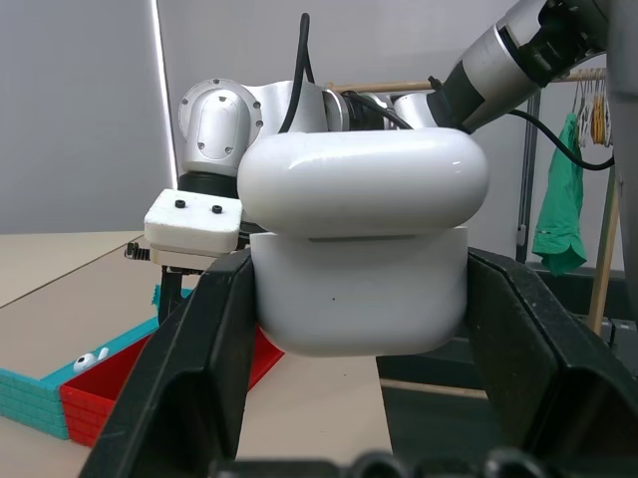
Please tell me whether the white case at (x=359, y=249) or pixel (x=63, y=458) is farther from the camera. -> pixel (x=63, y=458)
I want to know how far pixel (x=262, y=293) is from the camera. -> 9.0cm
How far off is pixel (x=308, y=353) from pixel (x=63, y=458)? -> 18.8cm
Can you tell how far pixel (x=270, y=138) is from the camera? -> 7.8cm
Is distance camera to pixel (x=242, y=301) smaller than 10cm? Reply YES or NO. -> YES
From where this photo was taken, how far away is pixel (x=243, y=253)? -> 9.6cm
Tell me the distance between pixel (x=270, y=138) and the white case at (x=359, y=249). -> 3.0cm
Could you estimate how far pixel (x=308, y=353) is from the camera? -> 8.9cm
